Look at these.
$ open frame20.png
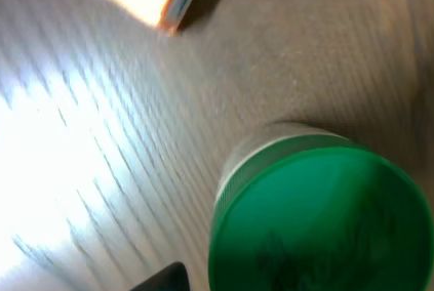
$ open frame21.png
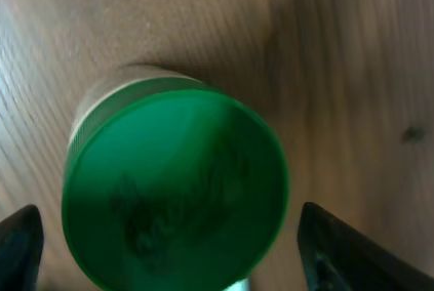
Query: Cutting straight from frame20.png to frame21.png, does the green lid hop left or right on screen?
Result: left
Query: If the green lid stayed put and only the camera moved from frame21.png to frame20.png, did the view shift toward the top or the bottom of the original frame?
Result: the top
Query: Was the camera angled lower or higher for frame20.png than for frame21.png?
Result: higher
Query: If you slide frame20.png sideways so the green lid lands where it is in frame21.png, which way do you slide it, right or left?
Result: left
